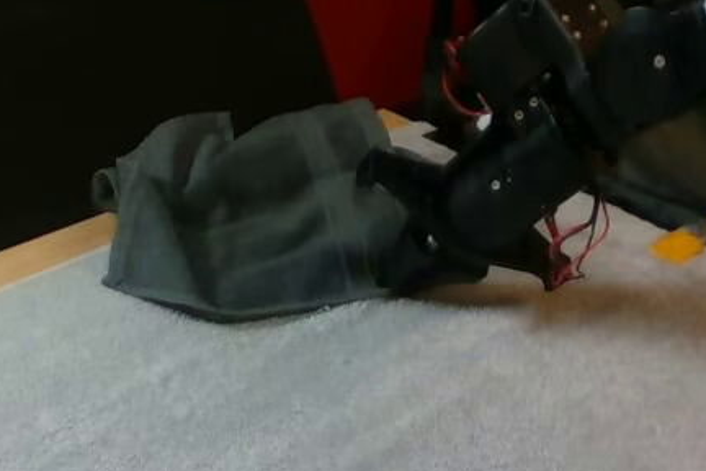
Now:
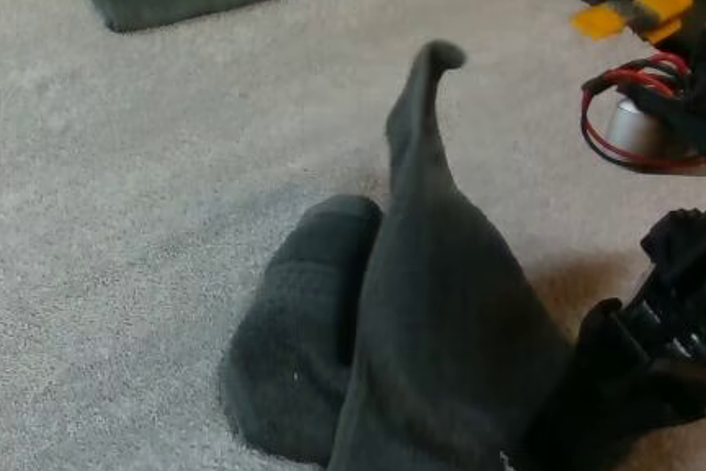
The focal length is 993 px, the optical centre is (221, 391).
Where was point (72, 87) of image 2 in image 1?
[192, 375]
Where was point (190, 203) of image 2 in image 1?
out of view
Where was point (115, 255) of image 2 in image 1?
out of view
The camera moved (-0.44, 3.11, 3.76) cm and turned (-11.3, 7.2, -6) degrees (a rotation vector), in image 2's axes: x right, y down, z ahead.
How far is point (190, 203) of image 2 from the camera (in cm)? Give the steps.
Match in image 1: out of view, so can't triangulate
Depth by eye ≈ 47.8 cm
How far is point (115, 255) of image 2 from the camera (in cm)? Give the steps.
Match in image 1: out of view, so can't triangulate
Depth by eye ≈ 45.3 cm
